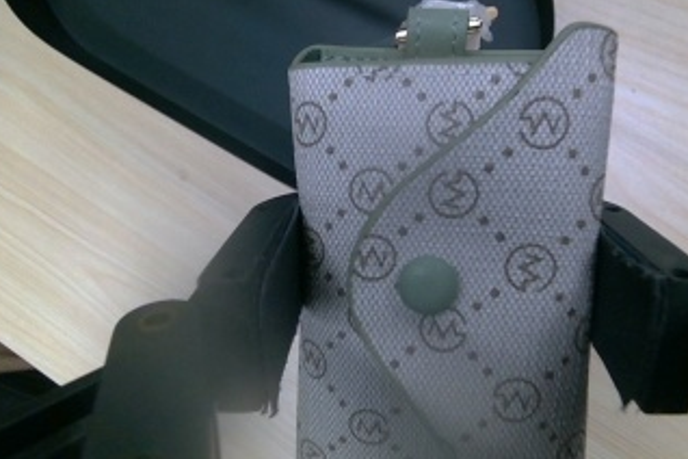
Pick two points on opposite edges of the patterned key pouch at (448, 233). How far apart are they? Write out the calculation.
Real size ≈ 4.6 cm
Edges: (306, 233), (596, 233)
Apparent size = 596 - 306 = 290 px
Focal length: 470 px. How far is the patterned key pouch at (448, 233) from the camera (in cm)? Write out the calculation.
Distance from the camera = focal length × real size / apparent size = 470 × 4.6 / 290 = 7.5 cm
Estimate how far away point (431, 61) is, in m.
0.072
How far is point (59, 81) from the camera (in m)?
0.267
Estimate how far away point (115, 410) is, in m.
0.049
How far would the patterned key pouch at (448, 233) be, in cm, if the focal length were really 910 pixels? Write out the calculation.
Distance from the camera = focal length × real size / apparent size = 910 × 4.6 / 290 = 14.4 cm
